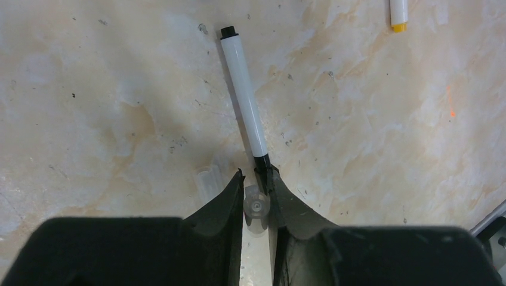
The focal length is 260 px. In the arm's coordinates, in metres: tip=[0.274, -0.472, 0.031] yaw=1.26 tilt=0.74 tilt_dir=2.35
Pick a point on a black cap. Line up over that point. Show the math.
Black cap: at (229, 33)
Where the gripper would land: (250, 170)
Error right in the picture: about -0.015 m
Error up in the picture: about 0.077 m
Picture right, in the arm's axes = (cos(yaw), sin(yaw)) = (cos(1.26), sin(1.26)) = (0.306, 0.952)
Picture up, in the arm's axes = (-sin(yaw), cos(yaw)) = (-0.952, 0.306)
Move = error right * picture right + error up * picture up = -0.015 * (0.306, 0.952) + 0.077 * (-0.952, 0.306) = (-0.078, 0.009) m
Goal = tip + move = (0.274, -0.472) + (-0.078, 0.009) = (0.196, -0.463) m
Length of the move = sqrt((-0.078)^2 + 0.009^2) = 0.079 m
Lined up already (within 0.02 m)? 0.079 >= 0.02, so no
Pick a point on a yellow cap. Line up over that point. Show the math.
Yellow cap: at (401, 27)
Where the gripper would land: (250, 170)
Error right in the picture: about 0.103 m
Error up in the picture: about 0.090 m
Picture right, in the arm's axes = (cos(yaw), sin(yaw)) = (cos(1.26), sin(1.26)) = (0.306, 0.952)
Picture up, in the arm's axes = (-sin(yaw), cos(yaw)) = (-0.952, 0.306)
Move = error right * picture right + error up * picture up = 0.103 * (0.306, 0.952) + 0.090 * (-0.952, 0.306) = (-0.054, 0.126) m
Goal = tip + move = (0.274, -0.472) + (-0.054, 0.126) = (0.220, -0.346) m
Length of the move = sqrt((-0.054)^2 + 0.126^2) = 0.137 m
Lined up already (within 0.02 m)? 0.137 >= 0.02, so no
